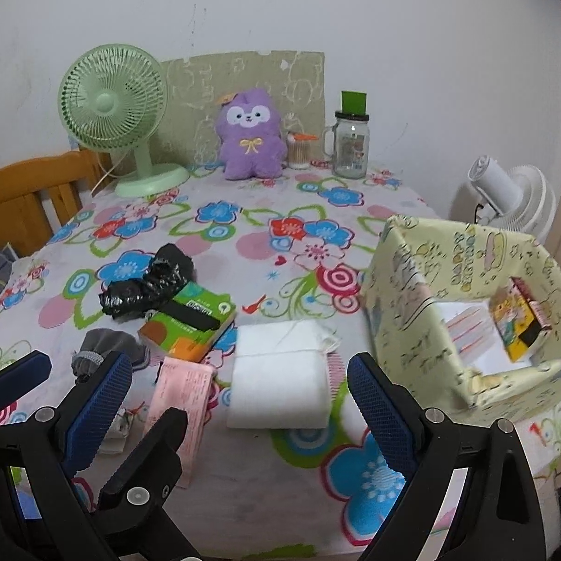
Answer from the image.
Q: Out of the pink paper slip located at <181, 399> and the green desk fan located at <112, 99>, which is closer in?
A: The pink paper slip.
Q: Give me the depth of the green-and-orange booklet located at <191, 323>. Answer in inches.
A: 9.3 in.
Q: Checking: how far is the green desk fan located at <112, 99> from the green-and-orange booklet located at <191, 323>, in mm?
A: 422 mm.
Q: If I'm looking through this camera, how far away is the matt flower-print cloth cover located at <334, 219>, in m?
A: 0.414 m.
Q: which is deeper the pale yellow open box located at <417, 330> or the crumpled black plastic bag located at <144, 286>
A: The crumpled black plastic bag.
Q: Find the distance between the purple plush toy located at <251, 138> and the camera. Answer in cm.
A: 53.6 cm.
